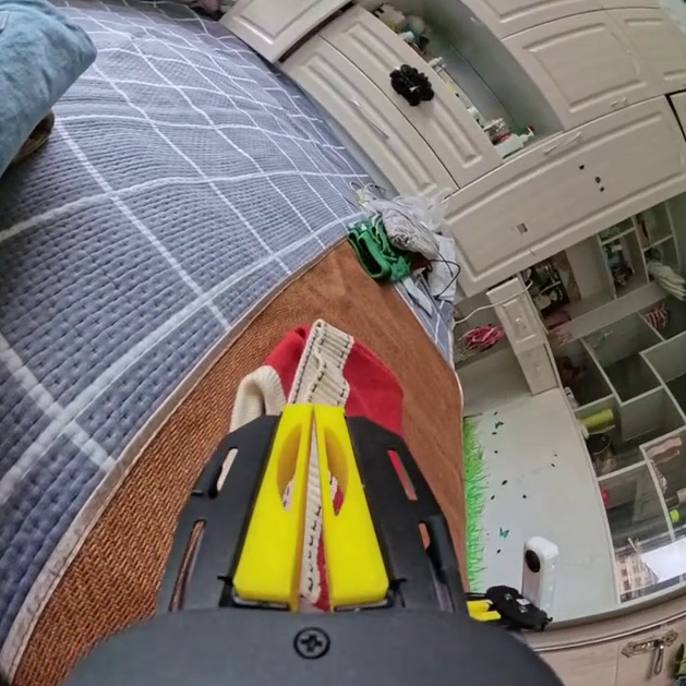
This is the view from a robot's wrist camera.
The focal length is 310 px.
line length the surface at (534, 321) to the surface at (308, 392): 2736 mm
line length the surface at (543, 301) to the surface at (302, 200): 3439 mm
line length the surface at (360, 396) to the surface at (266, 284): 330 mm
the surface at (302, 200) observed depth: 1144 mm
